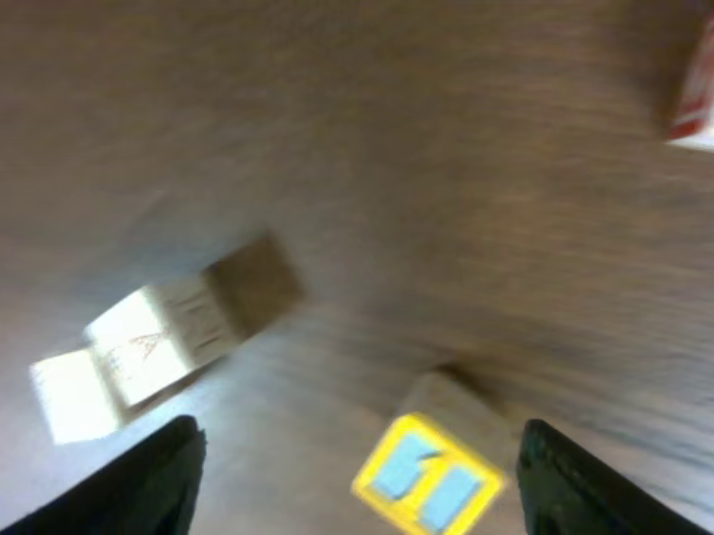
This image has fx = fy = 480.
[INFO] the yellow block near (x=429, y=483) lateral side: right
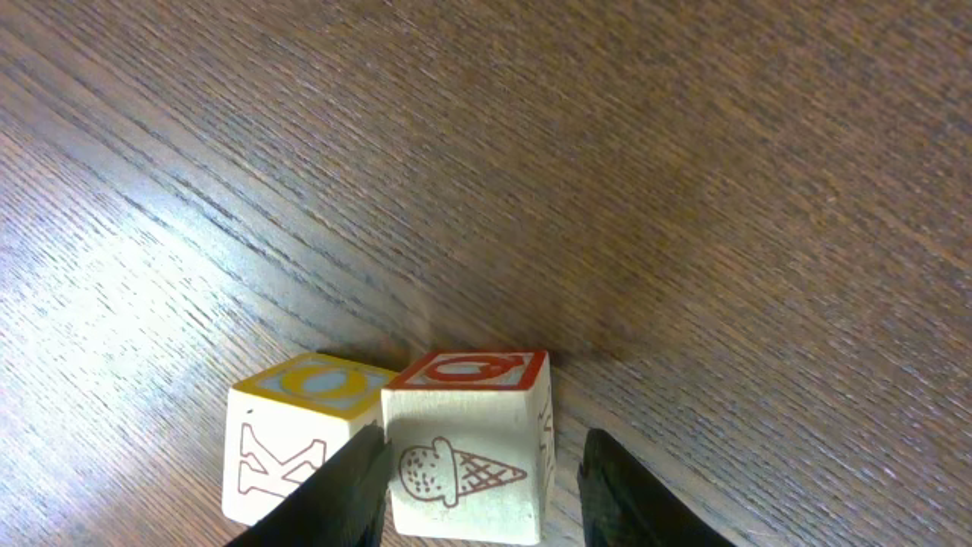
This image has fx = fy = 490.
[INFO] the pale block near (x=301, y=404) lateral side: left
